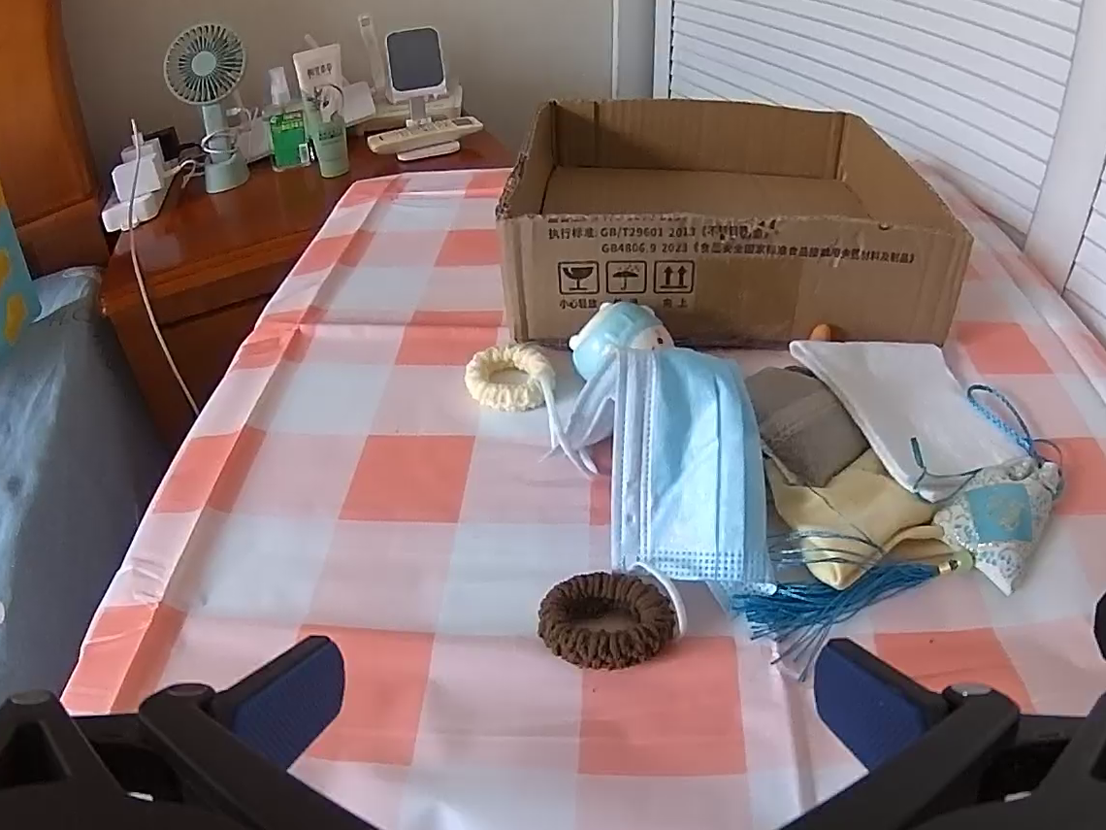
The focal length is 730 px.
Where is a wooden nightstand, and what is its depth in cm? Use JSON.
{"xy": [213, 256], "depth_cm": 62.6}
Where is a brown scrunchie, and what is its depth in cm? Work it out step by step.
Location: (569, 611)
Edges: (538, 620), (675, 620)
Size in pixels = 675 - 538 = 137 px
Real size ≈ 4.8 cm
Depth = focal length · real size / size in pixels = 730 · 4.8 / 137 = 25.6 cm
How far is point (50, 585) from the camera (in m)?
0.414
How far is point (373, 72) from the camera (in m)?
0.850
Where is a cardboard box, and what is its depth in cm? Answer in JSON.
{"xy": [759, 225], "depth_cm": 33.4}
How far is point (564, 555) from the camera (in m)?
0.289
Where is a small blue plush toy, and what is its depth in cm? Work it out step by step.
Location: (629, 326)
Edges: (572, 351), (656, 316)
Size in pixels = √((656 - 572)² + (351 - 316)²) = 91 px
Real size ≈ 4.3 cm
Depth = focal length · real size / size in pixels = 730 · 4.3 / 91 = 34.5 cm
